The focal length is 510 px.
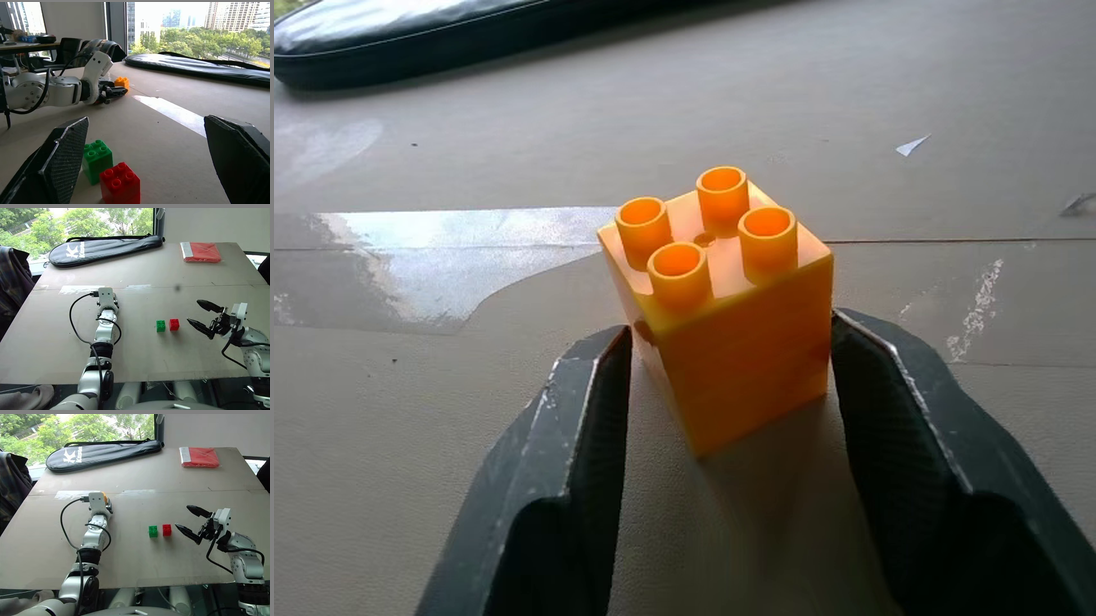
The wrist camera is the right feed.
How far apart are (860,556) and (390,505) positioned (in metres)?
0.089

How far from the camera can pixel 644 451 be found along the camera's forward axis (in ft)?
0.335

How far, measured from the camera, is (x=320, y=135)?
280 millimetres

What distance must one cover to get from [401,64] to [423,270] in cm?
20.7

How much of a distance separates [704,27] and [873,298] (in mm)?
231

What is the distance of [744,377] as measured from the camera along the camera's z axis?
0.094m

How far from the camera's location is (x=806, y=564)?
0.268ft

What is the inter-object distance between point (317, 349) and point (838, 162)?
0.540 feet

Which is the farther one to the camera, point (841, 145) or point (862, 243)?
point (841, 145)

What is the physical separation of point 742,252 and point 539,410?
4.1cm

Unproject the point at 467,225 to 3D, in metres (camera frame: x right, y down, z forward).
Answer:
(-0.077, -0.030, 0.178)

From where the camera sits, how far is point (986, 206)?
133mm

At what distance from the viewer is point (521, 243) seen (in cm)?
16.2

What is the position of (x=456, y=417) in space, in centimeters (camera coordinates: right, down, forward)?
(-5.2, 2.4, 11.3)

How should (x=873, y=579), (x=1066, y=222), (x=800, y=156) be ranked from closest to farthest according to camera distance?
1. (x=873, y=579)
2. (x=1066, y=222)
3. (x=800, y=156)

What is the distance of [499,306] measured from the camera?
0.140 m

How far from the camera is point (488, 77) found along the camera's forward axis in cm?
28.7

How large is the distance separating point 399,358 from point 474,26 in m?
0.229

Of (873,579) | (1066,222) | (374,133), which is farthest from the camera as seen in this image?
(374,133)

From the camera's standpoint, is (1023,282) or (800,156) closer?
(1023,282)

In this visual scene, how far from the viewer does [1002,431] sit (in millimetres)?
63

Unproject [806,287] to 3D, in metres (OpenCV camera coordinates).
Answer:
(0.020, -0.004, 0.086)

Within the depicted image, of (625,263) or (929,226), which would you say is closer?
(625,263)
